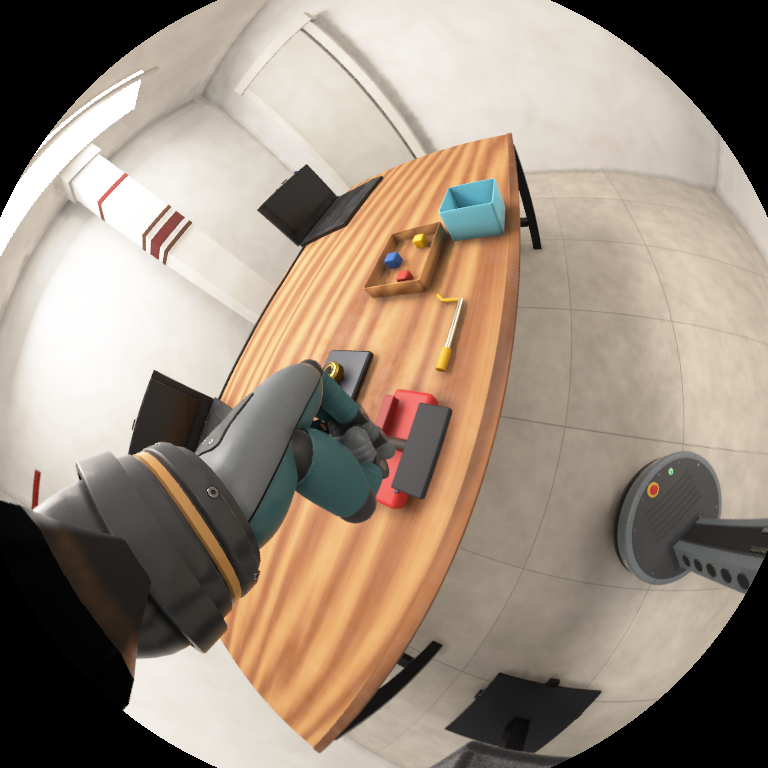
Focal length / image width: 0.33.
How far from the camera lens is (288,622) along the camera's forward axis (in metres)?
0.345

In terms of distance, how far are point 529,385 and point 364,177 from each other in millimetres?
2654

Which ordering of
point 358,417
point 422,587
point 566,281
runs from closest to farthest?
1. point 358,417
2. point 422,587
3. point 566,281

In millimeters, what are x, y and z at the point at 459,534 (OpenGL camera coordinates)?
(101, -201, -285)

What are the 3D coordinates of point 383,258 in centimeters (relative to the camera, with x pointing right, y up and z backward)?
(-0.1, 33.4, -61.5)

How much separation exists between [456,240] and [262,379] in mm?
710

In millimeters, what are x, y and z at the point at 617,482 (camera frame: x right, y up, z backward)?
(895, -378, -618)

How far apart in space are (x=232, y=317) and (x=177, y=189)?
161.2 cm

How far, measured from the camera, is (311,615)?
0.332 meters

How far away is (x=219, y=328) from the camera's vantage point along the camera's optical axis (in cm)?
213.2

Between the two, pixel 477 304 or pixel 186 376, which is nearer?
pixel 477 304

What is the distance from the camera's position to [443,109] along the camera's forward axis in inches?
48.24

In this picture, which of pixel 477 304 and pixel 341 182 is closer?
pixel 477 304

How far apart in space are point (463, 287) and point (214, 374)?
8.280 ft

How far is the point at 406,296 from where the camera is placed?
1.768 feet

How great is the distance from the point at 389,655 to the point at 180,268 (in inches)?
99.78

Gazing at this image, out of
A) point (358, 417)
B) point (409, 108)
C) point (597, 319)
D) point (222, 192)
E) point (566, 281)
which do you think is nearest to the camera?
point (358, 417)

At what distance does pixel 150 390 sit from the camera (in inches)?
28.26

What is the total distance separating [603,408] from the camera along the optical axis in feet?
2.490

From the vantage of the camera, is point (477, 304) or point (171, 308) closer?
point (477, 304)

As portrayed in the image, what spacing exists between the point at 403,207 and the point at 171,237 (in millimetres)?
1866

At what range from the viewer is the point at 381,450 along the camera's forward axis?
0.180m

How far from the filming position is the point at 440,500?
1.067 feet
